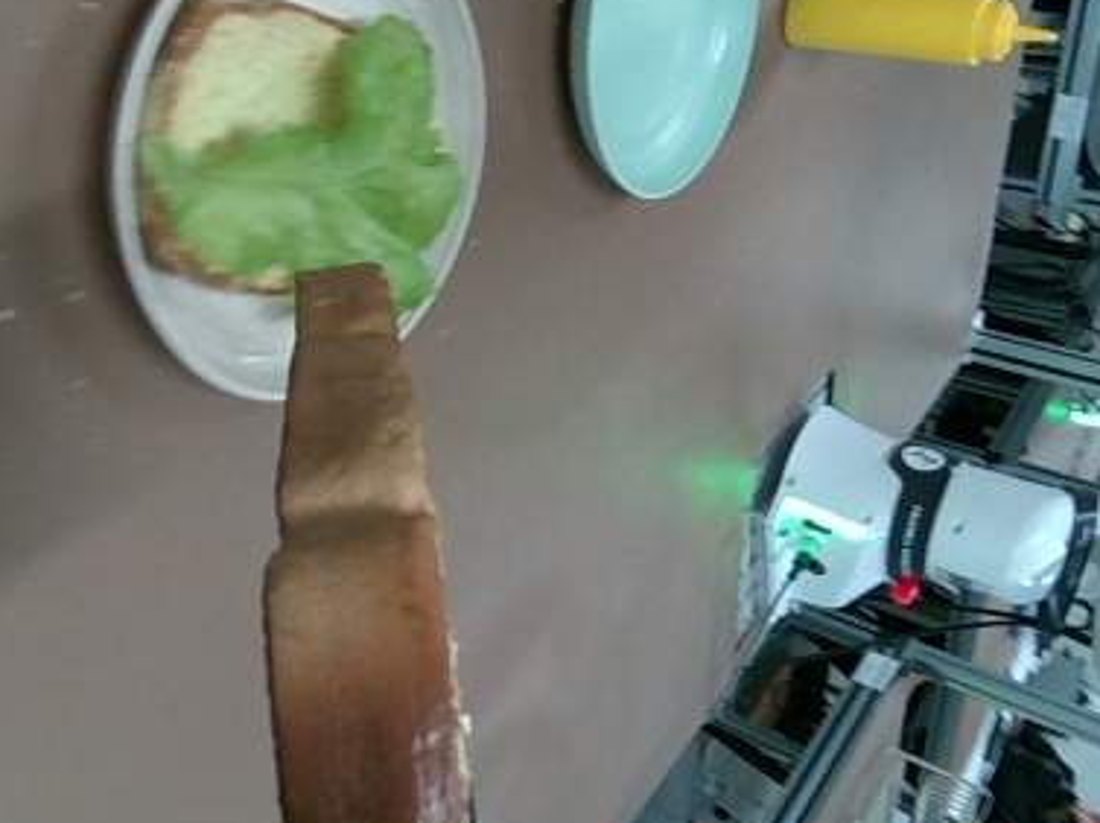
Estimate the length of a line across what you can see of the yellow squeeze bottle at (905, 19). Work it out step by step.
Real span ≈ 15.4 cm
Endpoints: (785, 38), (1010, 4)
Span in pixels = sqrt((1010 - 785)^2 + (38 - 4)^2) = 228 px
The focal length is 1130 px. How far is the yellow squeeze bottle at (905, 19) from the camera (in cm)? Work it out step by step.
Distance = focal length * real span / span in pixels = 1130 * 15.4 / 228 = 76.3 cm
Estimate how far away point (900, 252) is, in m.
1.239
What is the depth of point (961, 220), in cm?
143.4
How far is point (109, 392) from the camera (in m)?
0.430
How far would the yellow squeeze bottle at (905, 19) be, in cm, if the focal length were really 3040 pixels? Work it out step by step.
Distance = focal length * real span / span in pixels = 3040 * 15.4 / 228 = 205.3 cm
